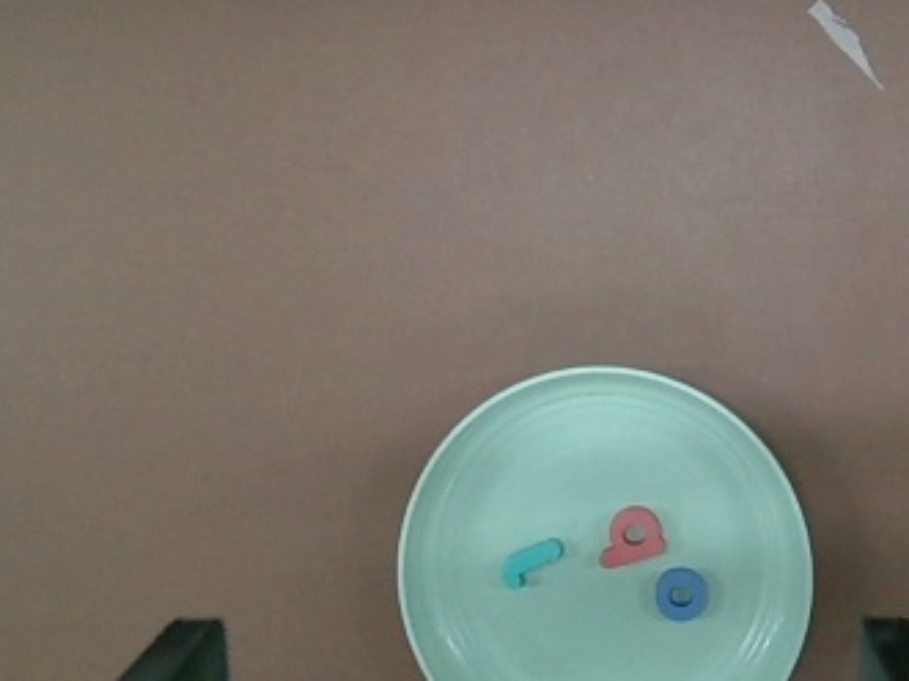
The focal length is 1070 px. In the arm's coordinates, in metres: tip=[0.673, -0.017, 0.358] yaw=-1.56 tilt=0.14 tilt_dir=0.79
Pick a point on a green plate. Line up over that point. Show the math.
Green plate: pixel (569, 674)
Going straight down, the gripper lands at: (661, 377)
Gap right in the image: about -0.049 m
Gap up in the image: about -0.148 m
Image right, in the arm's axes = (cos(yaw), sin(yaw)) = (cos(-1.56), sin(-1.56)) = (0.011, -1.000)
Image up, in the arm's axes = (-sin(yaw), cos(yaw)) = (1.000, 0.011)
Move = gap right * image right + gap up * image up = -0.049 * (0.011, -1.000) + (-0.148) * (1.000, 0.011) = (-0.149, 0.047) m
New position = tip + move = (0.673, -0.017) + (-0.149, 0.047) = (0.524, 0.030) m
Distance to move = sqrt((-0.149)^2 + 0.047^2) = 0.156 m
Lined up already (within 0.02 m)? 0.156 >= 0.02, so no
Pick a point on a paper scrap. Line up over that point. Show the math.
Paper scrap: pixel (827, 20)
Going straight down, the gripper lands at: (661, 377)
Gap right in the image: about 0.084 m
Gap up in the image: about 0.171 m
Image right, in the arm's axes = (cos(yaw), sin(yaw)) = (cos(-1.56), sin(-1.56)) = (0.011, -1.000)
Image up, in the arm's axes = (-sin(yaw), cos(yaw)) = (1.000, 0.011)
Move = gap right * image right + gap up * image up = 0.084 * (0.011, -1.000) + 0.171 * (1.000, 0.011) = (0.172, -0.082) m
New position = tip + move = (0.673, -0.017) + (0.172, -0.082) = (0.845, -0.099) m
Distance to move = sqrt(0.172^2 + (-0.082)^2) = 0.191 m
Lined up already (within 0.02 m)? 0.191 >= 0.02, so no
